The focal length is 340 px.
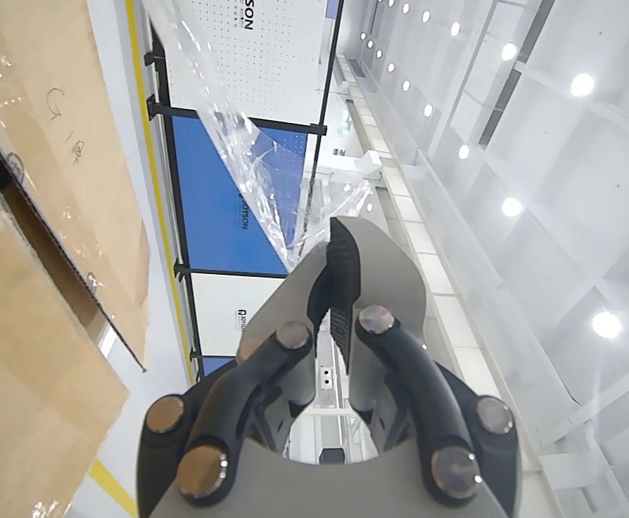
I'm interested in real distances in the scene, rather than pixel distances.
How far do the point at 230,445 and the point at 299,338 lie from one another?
2.5 cm

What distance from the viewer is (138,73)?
2.032 m

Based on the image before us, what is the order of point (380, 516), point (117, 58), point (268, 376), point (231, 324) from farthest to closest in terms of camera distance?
point (231, 324)
point (117, 58)
point (268, 376)
point (380, 516)

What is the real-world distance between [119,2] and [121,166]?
210.3 centimetres

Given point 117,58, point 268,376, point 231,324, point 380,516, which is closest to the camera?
point 380,516

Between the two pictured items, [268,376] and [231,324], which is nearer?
[268,376]

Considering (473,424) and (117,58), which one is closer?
(473,424)

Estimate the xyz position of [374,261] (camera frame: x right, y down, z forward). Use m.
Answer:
(0.016, 0.002, 0.097)

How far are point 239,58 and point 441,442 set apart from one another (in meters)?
2.438

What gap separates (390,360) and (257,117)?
251.4 cm

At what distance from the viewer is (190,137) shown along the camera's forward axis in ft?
8.044

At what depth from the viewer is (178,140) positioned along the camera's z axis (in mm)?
2467

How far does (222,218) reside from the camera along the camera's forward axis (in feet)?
9.631

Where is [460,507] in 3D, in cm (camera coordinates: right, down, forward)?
(2.3, 4.0, 5.6)

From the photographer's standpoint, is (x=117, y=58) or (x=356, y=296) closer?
(x=356, y=296)

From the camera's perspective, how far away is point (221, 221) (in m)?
2.956

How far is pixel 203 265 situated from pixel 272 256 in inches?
25.05

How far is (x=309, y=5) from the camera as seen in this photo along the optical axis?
1.863 m

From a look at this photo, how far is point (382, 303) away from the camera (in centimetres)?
8.9

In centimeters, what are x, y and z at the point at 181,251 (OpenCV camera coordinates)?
(-118.2, -2.7, 314.0)

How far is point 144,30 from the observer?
1.995 metres

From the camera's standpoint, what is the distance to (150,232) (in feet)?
8.601

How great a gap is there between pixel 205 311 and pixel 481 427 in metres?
3.866
